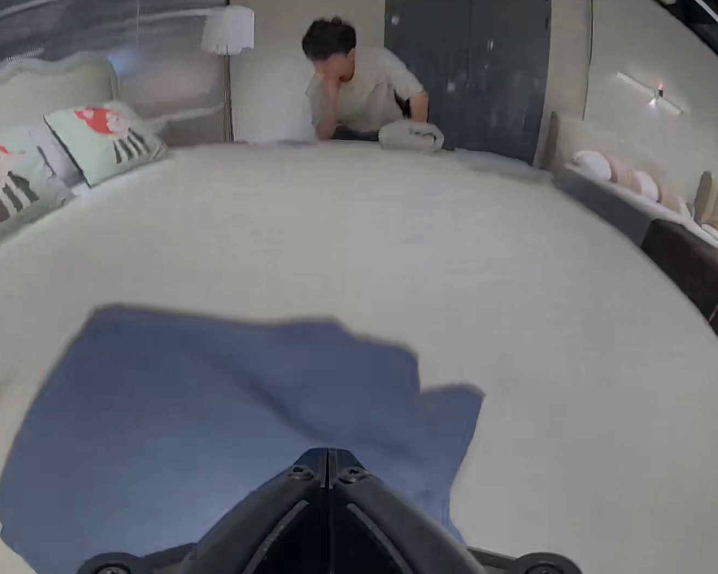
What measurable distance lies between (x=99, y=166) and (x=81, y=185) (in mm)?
125

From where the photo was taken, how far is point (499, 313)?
25.0 centimetres

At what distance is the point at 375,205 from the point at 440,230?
116 mm

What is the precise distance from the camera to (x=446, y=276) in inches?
11.68

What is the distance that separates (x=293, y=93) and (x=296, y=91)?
0.031 meters

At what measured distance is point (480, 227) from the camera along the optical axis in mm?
427

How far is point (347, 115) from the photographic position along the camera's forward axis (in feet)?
4.164

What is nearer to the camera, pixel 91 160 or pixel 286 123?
pixel 91 160

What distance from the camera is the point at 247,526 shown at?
0.056 metres

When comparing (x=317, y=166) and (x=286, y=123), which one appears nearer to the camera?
(x=317, y=166)

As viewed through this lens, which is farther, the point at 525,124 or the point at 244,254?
the point at 525,124

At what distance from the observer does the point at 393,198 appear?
0.505 metres

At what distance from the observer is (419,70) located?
2.186m

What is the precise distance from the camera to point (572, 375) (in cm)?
19.4

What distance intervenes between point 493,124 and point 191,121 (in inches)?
97.17

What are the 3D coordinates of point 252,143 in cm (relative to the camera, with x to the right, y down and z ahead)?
(-42.0, -59.1, 113.1)

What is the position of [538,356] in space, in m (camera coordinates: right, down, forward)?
(0.139, 0.049, 0.209)

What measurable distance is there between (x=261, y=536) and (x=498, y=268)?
331 mm

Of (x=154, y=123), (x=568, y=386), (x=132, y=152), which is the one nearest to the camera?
(x=568, y=386)

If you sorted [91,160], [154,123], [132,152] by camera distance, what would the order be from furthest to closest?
[154,123] → [132,152] → [91,160]

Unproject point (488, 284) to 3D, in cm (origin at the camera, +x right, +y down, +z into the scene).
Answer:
(12.7, -0.4, 29.0)

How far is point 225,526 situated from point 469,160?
108.2 centimetres

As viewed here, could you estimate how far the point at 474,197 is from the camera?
1.878 ft
